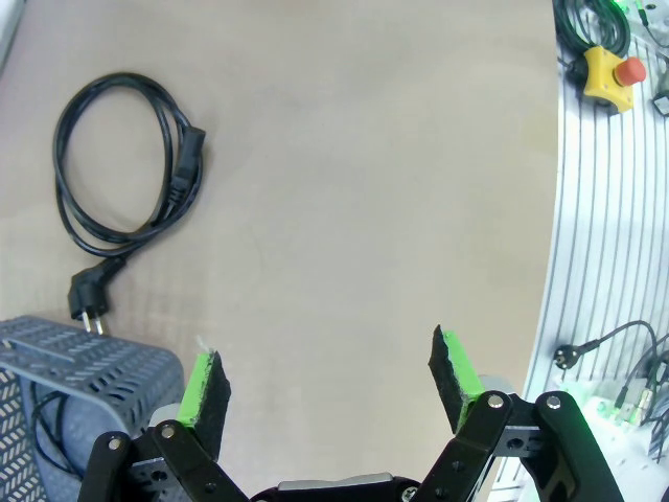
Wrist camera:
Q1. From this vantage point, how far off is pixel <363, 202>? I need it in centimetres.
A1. 29.6

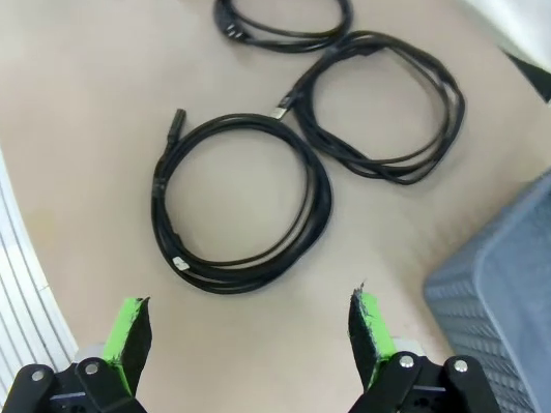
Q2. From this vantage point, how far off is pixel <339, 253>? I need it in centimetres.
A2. 33.6

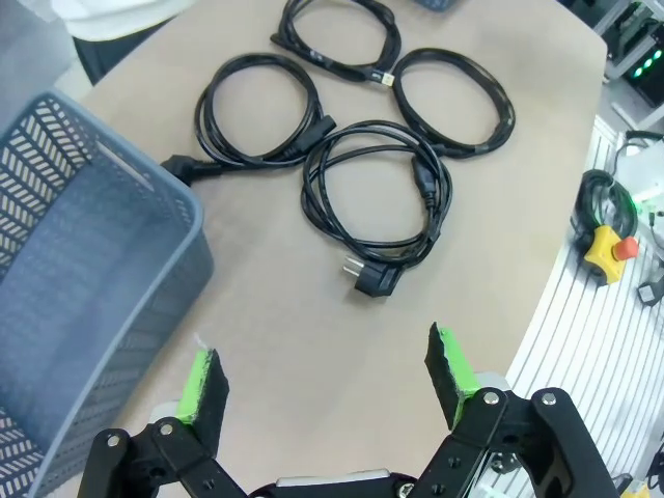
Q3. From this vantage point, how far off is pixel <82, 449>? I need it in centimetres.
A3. 23.9

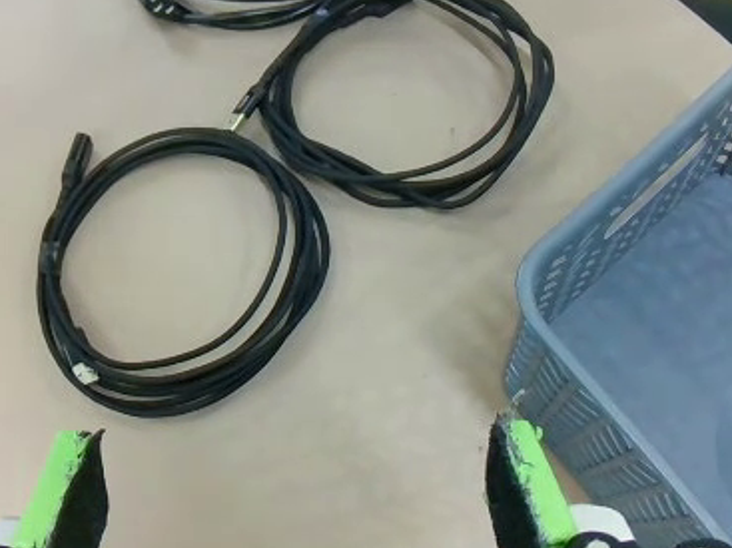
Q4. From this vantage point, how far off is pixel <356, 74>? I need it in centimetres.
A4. 44.4

